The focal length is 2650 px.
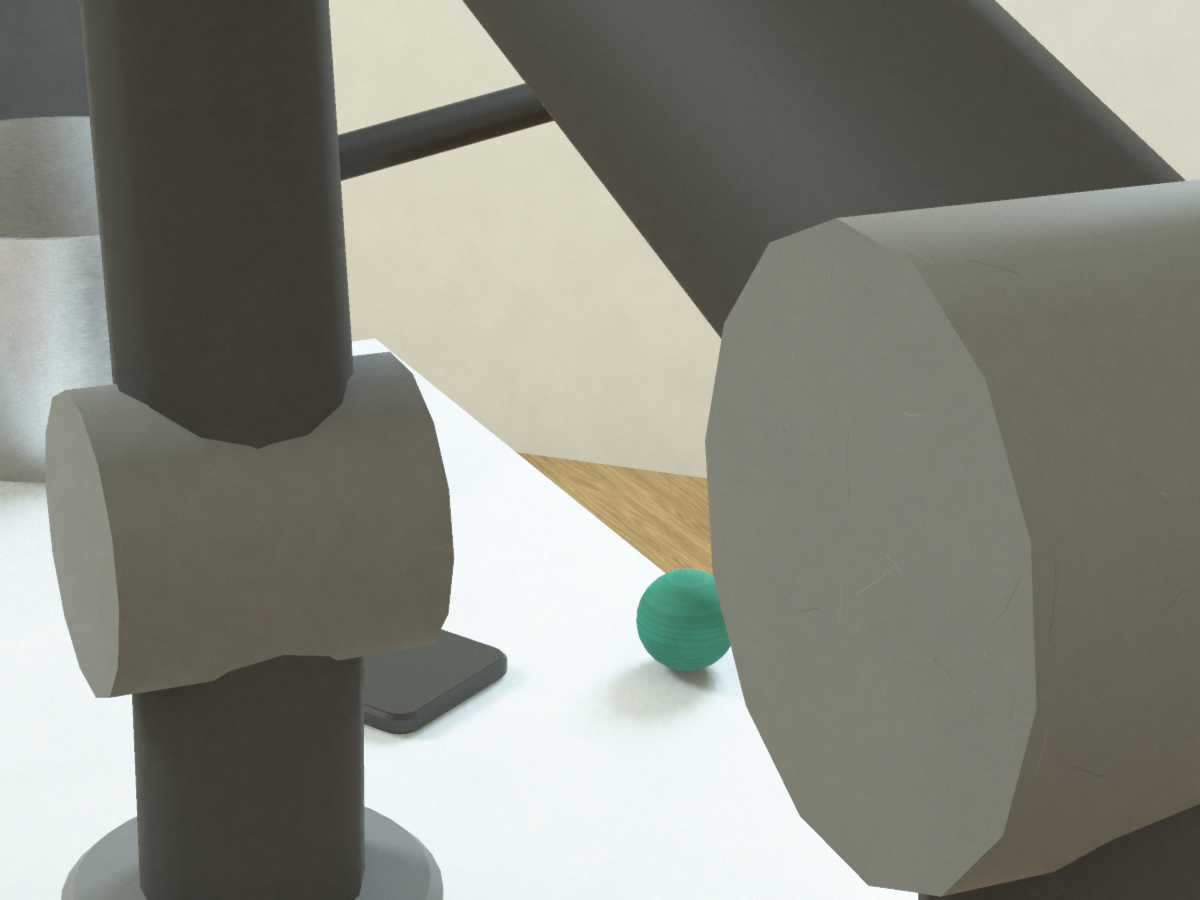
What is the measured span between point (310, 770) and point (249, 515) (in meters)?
0.090

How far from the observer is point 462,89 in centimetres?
341.0

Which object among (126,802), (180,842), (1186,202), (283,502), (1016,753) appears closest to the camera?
(1016,753)

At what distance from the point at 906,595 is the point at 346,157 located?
0.967 m

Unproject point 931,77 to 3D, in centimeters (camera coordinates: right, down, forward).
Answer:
(4.9, -5.5, 38.9)

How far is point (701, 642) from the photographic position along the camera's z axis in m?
1.016

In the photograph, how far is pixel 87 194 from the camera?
133.7cm

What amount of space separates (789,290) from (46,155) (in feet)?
3.361

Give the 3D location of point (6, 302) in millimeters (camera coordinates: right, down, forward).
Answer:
(-258, -64, 1153)

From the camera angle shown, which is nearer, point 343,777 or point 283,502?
point 283,502

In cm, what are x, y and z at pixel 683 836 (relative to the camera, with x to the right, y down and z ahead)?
(2.9, 13.4, 92.0)

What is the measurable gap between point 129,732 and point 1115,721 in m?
0.704

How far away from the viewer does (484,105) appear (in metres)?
1.299

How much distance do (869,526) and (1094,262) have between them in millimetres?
45

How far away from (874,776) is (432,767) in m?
0.621

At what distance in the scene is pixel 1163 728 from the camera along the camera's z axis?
1.058ft

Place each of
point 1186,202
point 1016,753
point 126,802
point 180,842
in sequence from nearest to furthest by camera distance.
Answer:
1. point 1016,753
2. point 1186,202
3. point 180,842
4. point 126,802

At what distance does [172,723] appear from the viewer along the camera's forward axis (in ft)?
2.523

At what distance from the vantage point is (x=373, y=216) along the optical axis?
351.0 centimetres

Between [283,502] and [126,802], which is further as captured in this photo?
[126,802]

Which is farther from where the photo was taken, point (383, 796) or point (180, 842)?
point (383, 796)

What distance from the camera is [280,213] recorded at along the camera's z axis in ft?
2.391

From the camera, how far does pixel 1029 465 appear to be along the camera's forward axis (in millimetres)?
310
